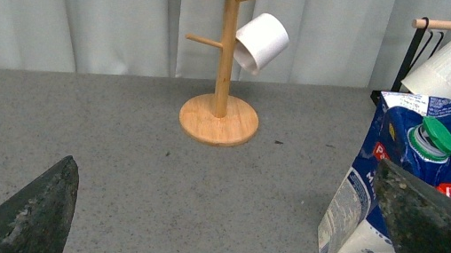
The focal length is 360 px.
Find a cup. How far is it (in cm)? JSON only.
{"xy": [263, 37], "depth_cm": 50.4}
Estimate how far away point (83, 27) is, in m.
0.654
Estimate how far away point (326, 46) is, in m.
0.671
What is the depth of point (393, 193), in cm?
9.1
